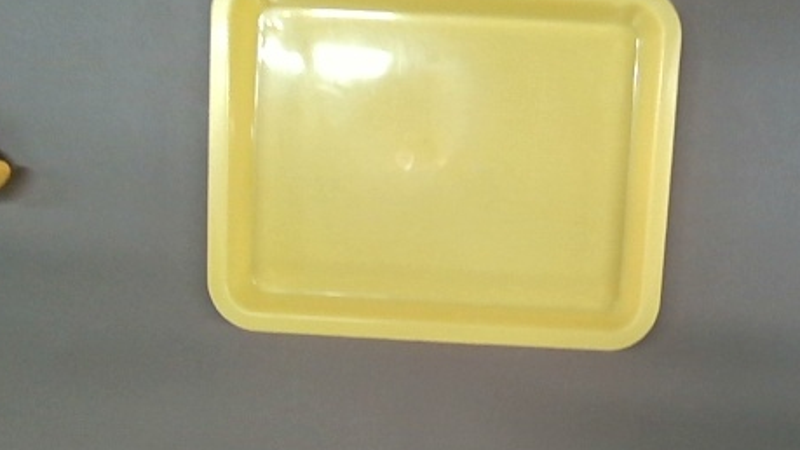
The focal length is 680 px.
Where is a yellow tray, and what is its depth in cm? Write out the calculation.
Location: (441, 145)
Endpoints: (212, 143), (668, 168)
Size in pixels = sqrt((668 - 212)^2 + (168 - 143)^2) = 457 px
Actual size ≈ 33.5 cm
Distance = focal length * actual size / size in pixels = 680 * 33.5 / 457 = 49.8 cm
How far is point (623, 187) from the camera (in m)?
0.516
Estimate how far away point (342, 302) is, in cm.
52.3
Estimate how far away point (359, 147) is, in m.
0.514
